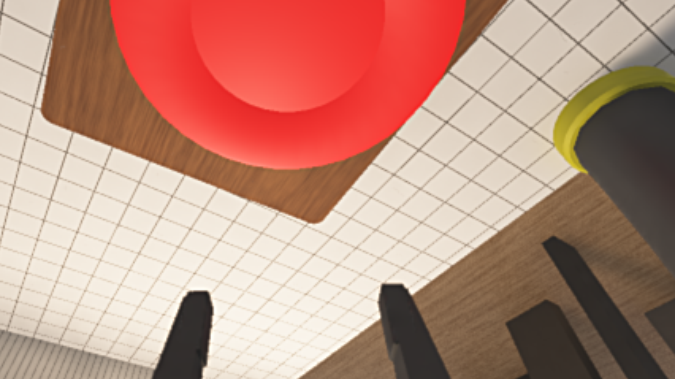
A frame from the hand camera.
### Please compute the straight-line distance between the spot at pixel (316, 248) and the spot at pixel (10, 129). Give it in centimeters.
30.0 cm

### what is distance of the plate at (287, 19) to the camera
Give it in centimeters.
27.6 cm

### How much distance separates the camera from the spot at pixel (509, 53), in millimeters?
317 mm

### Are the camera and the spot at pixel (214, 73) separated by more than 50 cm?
no

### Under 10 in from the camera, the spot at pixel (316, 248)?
no

